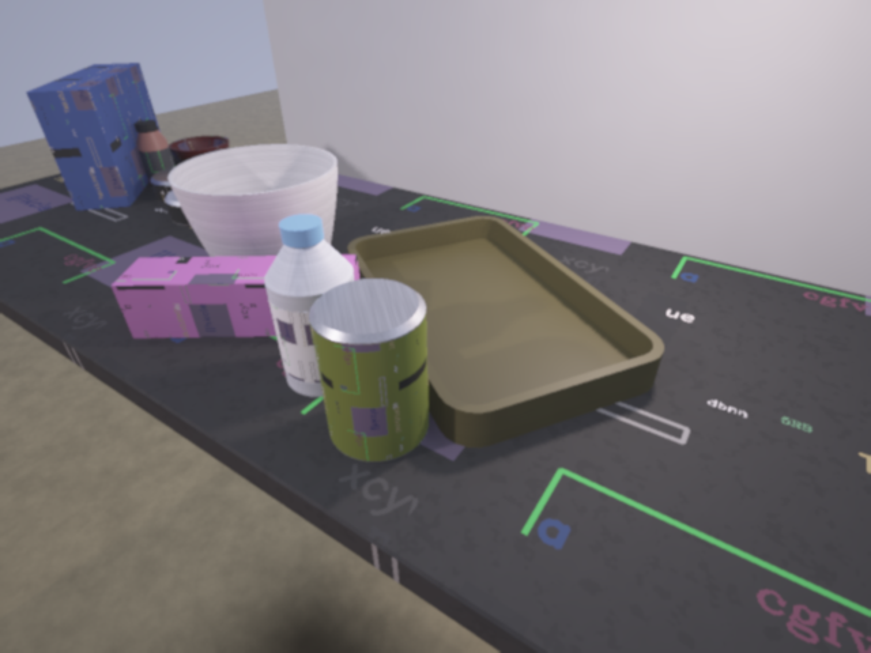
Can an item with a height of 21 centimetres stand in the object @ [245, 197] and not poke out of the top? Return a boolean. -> False
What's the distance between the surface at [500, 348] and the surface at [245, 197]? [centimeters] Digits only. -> 27
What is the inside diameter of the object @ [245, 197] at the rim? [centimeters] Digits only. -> 17
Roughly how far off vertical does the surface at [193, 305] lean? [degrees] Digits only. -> 0
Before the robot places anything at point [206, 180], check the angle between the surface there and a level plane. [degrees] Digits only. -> 80
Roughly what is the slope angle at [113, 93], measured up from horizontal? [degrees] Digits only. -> 90
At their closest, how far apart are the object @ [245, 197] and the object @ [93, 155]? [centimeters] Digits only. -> 24
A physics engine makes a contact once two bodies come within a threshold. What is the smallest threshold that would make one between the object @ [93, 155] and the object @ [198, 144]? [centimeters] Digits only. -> 2
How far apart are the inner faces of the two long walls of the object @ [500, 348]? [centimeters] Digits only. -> 18
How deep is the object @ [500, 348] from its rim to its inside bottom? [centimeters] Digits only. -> 3
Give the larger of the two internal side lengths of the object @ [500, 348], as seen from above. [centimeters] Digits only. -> 29
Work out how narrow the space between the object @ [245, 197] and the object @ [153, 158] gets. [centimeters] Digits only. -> 29
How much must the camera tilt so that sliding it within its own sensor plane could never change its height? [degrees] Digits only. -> 55
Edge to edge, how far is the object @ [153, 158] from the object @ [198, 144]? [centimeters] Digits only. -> 4
